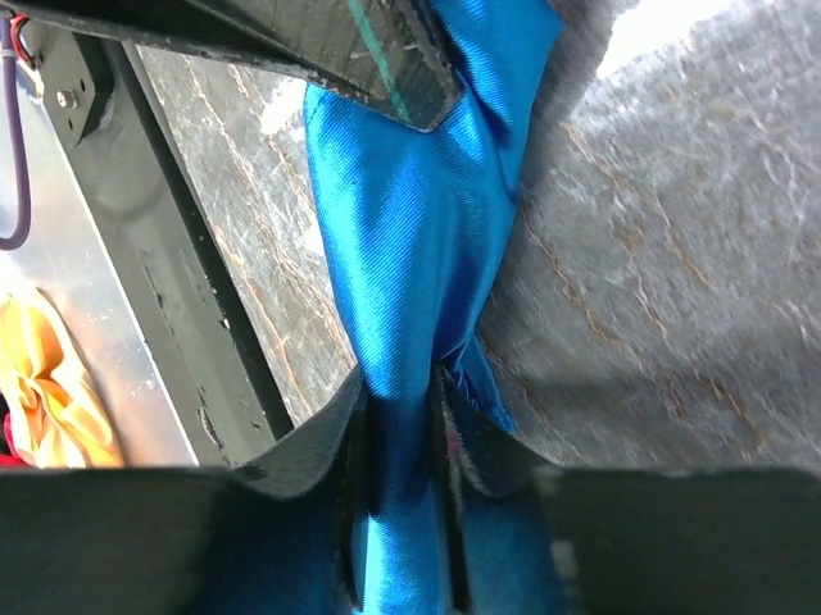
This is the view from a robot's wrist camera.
[INFO] the cloth at (417, 208) camera depth: 10.5 cm.
[INFO] sideways offset of the cloth at (417, 208) from fingertips: Right 0.4 cm.
